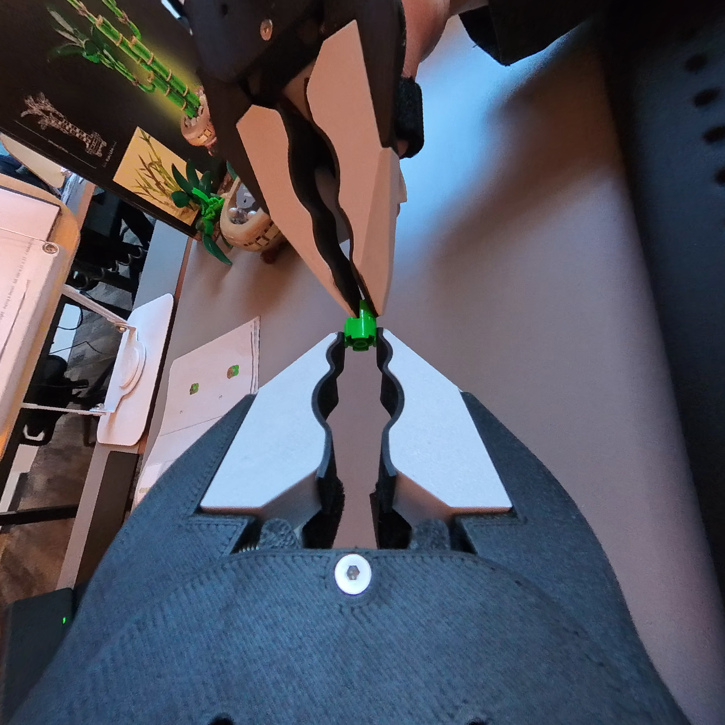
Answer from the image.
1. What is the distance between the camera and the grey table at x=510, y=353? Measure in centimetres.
roughly 17.6 cm
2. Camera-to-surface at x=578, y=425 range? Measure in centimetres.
roughly 15.0 cm
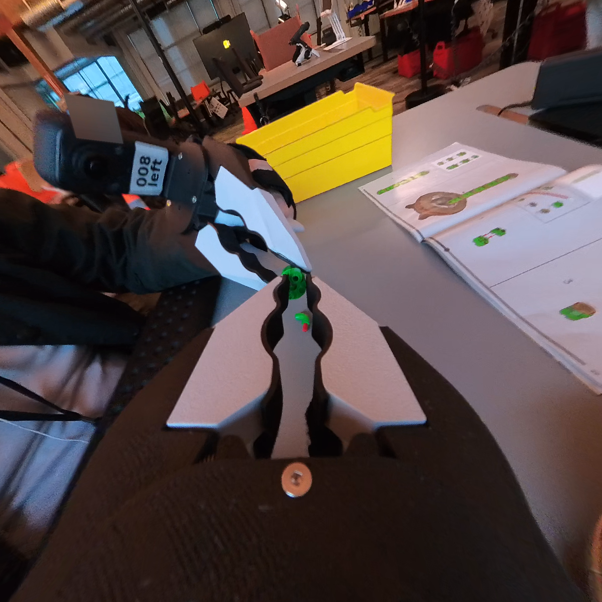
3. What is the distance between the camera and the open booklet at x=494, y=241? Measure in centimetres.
roughly 25.0 cm
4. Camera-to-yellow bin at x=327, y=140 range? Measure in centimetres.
roughly 40.7 cm
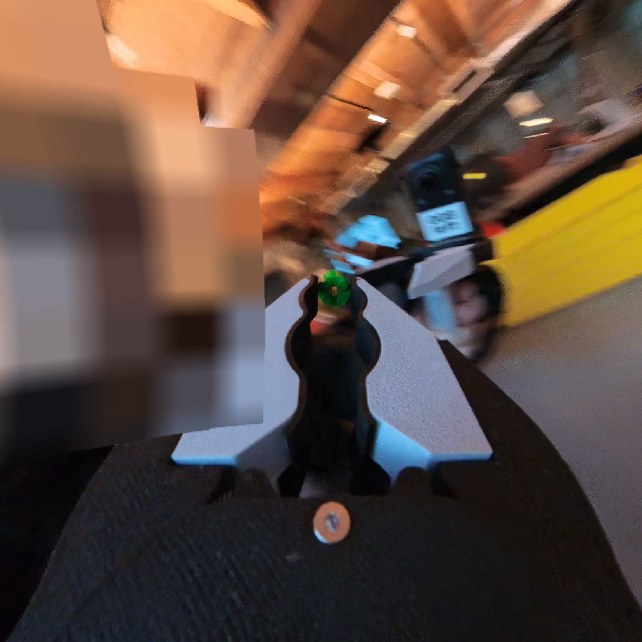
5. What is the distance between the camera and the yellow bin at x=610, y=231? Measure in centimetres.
roughly 34.0 cm
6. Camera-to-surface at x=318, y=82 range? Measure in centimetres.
roughly 339.8 cm
